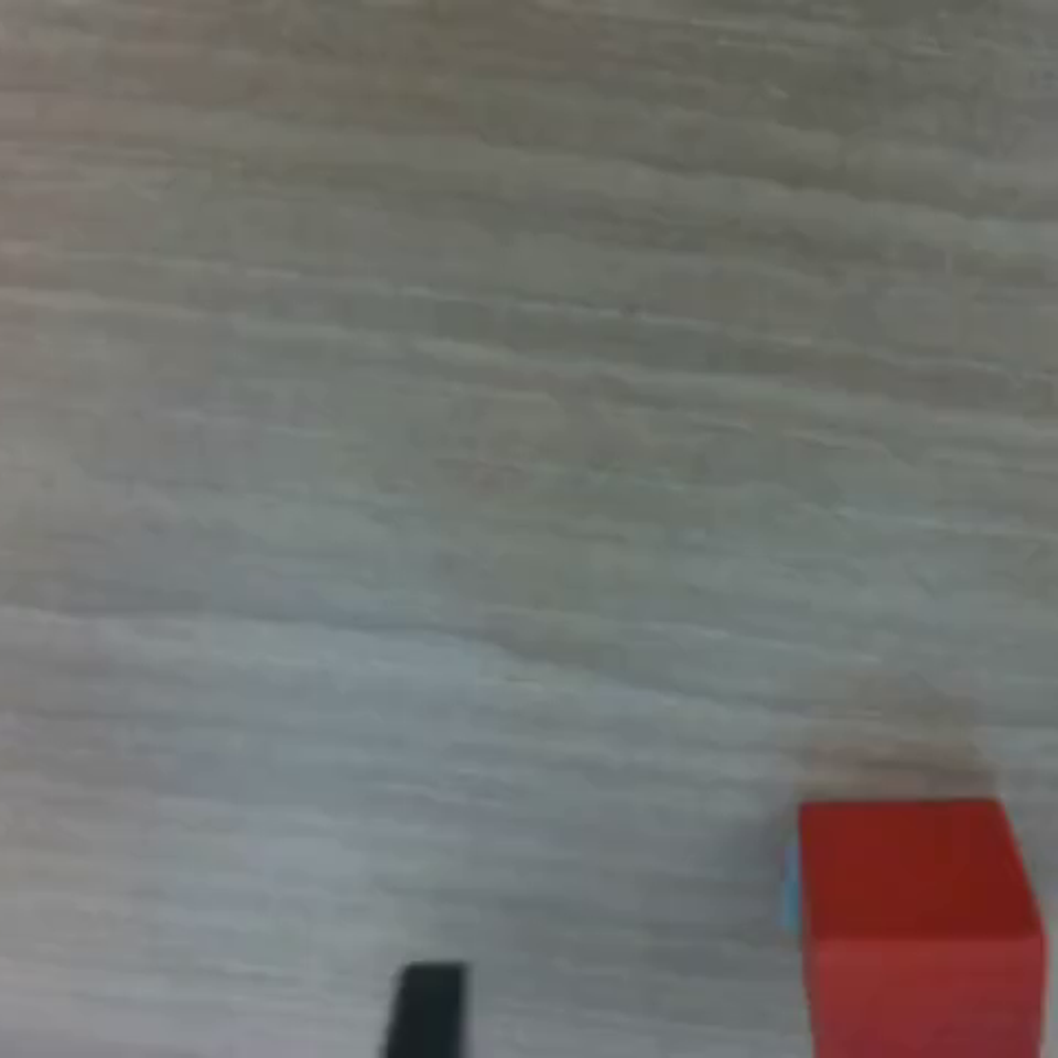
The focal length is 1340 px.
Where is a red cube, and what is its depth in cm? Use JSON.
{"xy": [924, 935], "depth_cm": 14.9}
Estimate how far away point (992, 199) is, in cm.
13.8
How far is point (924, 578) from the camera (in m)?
0.16
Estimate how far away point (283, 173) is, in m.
0.14
